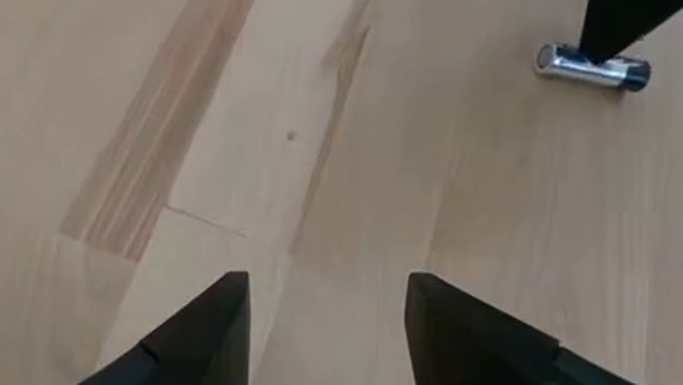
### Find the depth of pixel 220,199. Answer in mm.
197 mm

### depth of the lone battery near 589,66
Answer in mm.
265 mm

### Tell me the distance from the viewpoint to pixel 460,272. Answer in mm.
218 mm

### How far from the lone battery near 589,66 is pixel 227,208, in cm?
17.4 cm

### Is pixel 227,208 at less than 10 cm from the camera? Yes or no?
No

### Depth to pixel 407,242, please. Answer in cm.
21.5 cm

